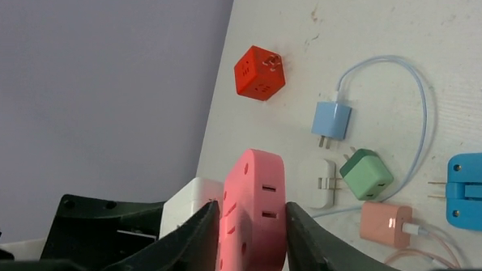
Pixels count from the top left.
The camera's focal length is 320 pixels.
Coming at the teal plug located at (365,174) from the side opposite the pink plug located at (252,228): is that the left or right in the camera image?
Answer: Right
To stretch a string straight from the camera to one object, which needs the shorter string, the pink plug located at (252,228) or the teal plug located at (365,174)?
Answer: The pink plug
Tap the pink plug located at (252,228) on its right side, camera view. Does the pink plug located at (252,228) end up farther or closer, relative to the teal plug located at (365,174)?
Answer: Farther
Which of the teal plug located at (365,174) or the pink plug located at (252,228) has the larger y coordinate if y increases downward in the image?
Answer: The pink plug
